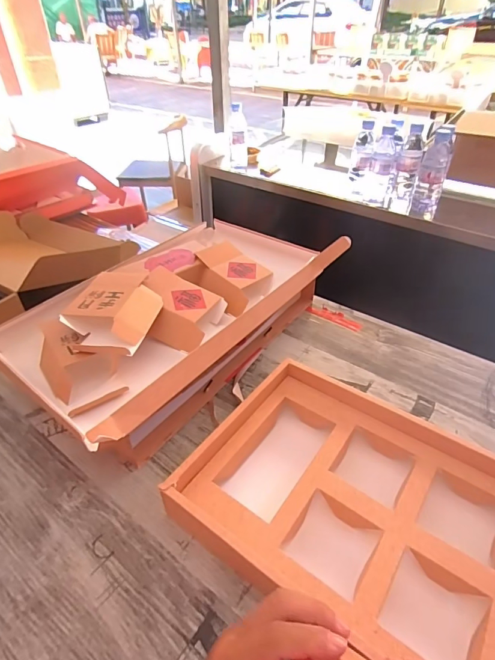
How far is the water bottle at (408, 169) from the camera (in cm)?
99.5
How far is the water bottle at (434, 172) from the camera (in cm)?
94.8
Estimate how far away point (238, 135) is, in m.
1.162
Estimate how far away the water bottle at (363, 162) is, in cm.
102.7
